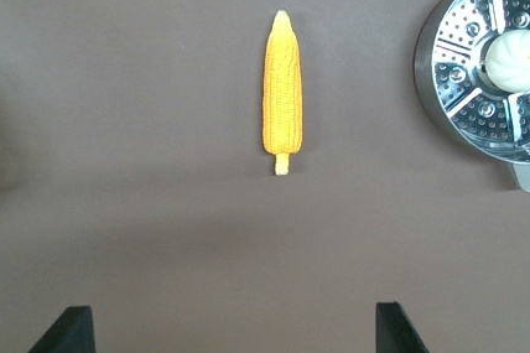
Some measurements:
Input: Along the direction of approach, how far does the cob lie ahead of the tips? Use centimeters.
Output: 43.2
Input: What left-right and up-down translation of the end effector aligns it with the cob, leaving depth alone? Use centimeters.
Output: right by 3.3 and up by 6.5
